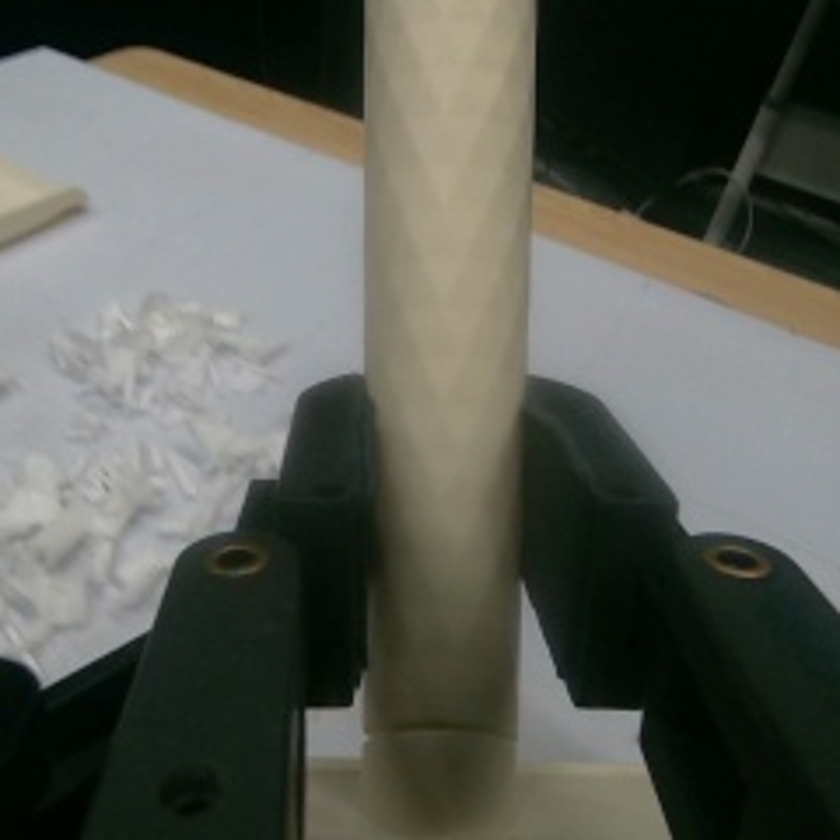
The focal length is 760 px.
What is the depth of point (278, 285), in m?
0.400
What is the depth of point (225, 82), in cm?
61.5
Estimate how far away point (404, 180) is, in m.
0.093
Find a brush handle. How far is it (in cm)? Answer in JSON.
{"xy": [446, 264], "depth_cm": 9.3}
